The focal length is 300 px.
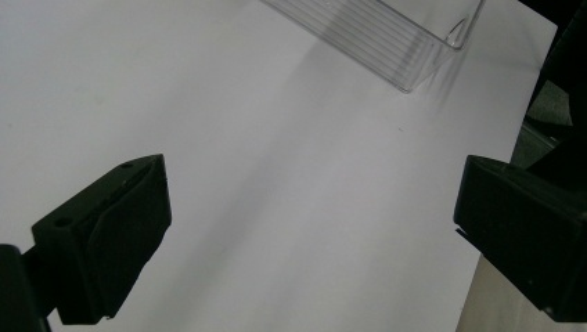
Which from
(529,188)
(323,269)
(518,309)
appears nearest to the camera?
(529,188)

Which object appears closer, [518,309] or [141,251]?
[141,251]

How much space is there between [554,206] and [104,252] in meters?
0.096

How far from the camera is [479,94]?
13.50 inches

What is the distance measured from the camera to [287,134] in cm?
27.4

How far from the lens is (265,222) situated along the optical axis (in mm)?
246

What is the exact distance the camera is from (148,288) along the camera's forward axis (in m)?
0.214

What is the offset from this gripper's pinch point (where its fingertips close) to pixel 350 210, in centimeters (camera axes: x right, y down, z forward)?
(4.1, 3.2, 15.1)

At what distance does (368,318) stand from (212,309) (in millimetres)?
123

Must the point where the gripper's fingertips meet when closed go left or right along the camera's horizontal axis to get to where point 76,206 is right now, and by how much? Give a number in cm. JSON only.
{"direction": "left", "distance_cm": 5.5}

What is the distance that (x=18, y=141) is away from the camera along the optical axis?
22.5cm

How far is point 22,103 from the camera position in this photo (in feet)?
0.769

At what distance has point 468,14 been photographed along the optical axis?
29.2cm

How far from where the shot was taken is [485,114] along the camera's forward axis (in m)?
0.336

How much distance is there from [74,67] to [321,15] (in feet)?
0.793

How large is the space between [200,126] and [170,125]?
24mm

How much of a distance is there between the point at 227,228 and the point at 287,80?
15.1cm

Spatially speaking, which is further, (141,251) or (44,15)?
(44,15)

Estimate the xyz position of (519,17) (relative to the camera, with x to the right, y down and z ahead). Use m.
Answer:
(0.307, -0.202, 0.404)

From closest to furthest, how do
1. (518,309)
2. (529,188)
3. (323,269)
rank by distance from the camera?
(529,188) < (323,269) < (518,309)

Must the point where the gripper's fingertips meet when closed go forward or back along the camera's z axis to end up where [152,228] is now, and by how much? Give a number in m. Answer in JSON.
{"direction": "back", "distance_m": 0.033}

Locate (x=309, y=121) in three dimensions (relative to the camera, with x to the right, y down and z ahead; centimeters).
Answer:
(1.5, -4.3, 28.4)

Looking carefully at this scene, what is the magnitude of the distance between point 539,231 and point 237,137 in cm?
22.6

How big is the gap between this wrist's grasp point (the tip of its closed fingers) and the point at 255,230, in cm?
14.2

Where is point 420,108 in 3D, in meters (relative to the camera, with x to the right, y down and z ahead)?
(0.134, -0.061, 0.318)

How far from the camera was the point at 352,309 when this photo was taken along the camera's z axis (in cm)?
24.0
